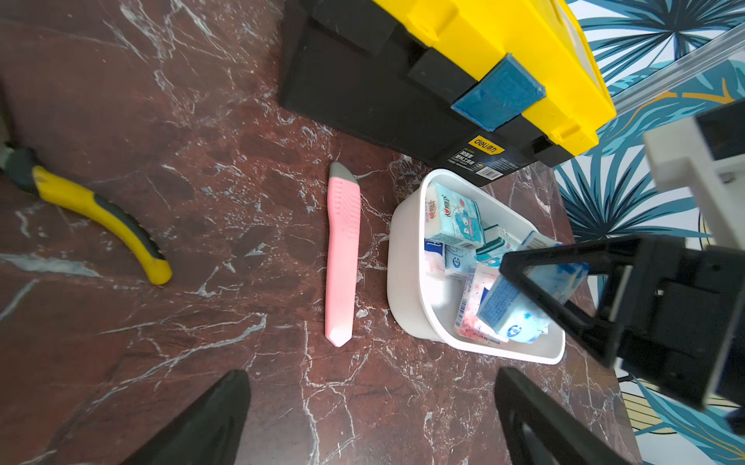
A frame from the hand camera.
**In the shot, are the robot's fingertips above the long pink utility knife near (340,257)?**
No.

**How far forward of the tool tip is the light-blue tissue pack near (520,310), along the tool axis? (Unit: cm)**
10.0 cm.

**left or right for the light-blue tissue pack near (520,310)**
Right.

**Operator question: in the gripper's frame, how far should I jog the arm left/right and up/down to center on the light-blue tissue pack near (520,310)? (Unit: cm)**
12.2 cm to the right, 6.2 cm down.

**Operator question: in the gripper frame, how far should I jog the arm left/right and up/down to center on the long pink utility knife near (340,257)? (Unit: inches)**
1.1 in to the left, 1.4 in down.

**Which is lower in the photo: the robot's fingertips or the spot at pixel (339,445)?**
The spot at pixel (339,445).

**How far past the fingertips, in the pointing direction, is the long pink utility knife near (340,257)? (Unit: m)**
0.135 m.

